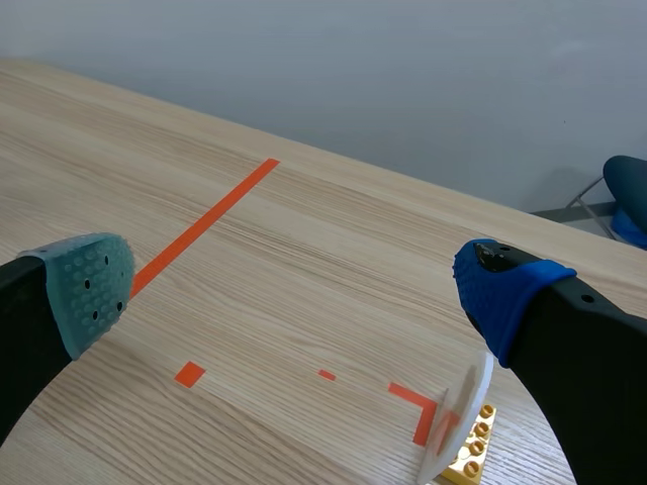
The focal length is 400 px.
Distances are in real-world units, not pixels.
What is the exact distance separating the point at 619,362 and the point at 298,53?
99.1 centimetres

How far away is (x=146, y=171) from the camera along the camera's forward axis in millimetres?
551

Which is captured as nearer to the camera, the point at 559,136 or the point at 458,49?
the point at 458,49

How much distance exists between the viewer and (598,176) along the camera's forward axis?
147.4cm

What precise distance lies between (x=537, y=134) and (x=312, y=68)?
2.559 feet

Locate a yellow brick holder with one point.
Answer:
[467, 456]

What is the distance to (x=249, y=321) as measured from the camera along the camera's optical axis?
38.7cm

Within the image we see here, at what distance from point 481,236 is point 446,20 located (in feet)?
2.313

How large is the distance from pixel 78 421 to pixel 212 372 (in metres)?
0.108

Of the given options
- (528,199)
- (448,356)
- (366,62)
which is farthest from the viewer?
(528,199)

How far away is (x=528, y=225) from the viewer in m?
0.512

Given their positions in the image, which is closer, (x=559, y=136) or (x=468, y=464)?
(x=468, y=464)

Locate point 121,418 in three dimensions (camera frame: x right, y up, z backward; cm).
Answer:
(-16.8, -14.4, -31.5)

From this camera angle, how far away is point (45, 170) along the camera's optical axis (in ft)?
1.770

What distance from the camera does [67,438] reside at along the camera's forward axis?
0.993ft

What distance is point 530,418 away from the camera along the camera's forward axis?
33.4cm

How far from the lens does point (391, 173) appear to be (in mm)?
581

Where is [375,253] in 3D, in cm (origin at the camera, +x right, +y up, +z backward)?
(5.3, -1.5, -46.4)
